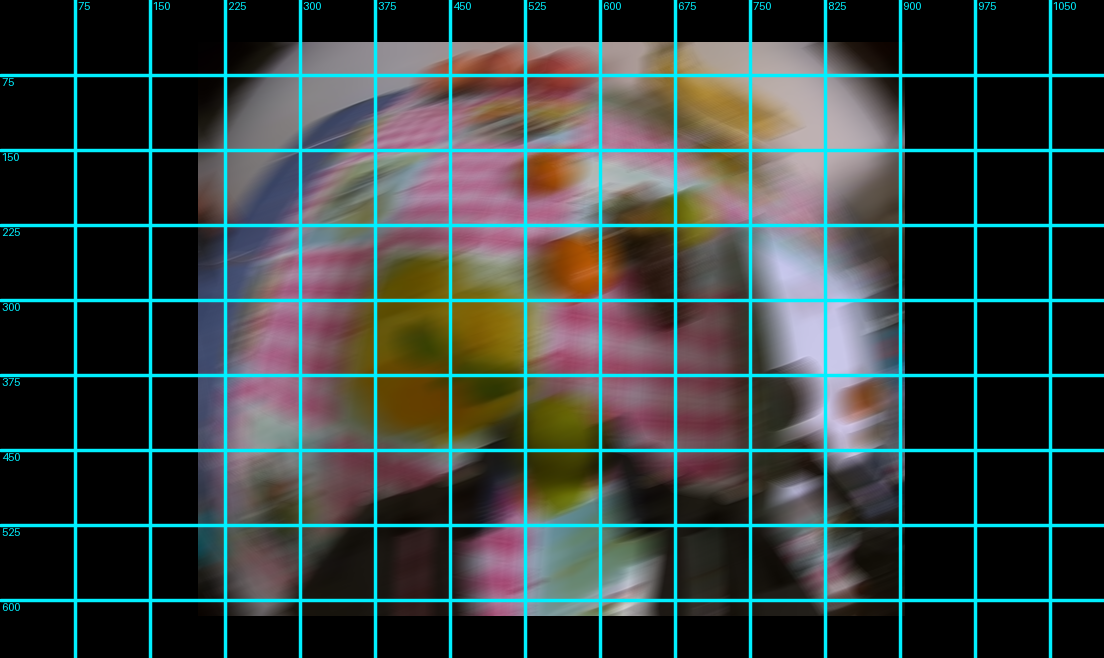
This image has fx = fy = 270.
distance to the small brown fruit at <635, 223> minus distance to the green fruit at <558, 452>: 54 millimeters
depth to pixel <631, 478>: 76 millimeters
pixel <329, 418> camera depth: 113 millimeters
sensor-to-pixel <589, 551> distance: 110 millimeters
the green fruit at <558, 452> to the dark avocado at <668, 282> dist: 101 millimeters
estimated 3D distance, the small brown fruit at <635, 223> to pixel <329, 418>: 216 millimeters
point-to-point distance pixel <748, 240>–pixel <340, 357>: 278 millimeters
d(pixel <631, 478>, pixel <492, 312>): 106 millimeters
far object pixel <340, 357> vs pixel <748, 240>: pixel <748, 240>
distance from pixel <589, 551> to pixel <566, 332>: 116 millimeters
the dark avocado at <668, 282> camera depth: 132 millimeters
